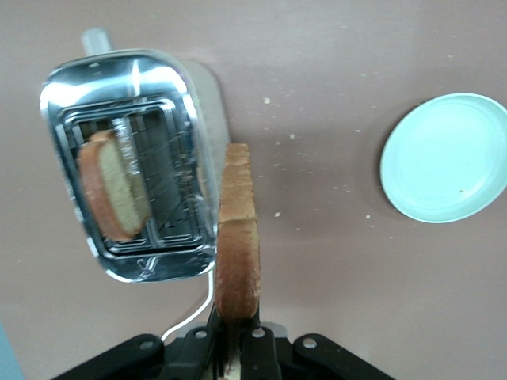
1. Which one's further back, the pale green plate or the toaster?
the pale green plate
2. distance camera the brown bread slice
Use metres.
0.136m
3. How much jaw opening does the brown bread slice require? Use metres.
0.019m
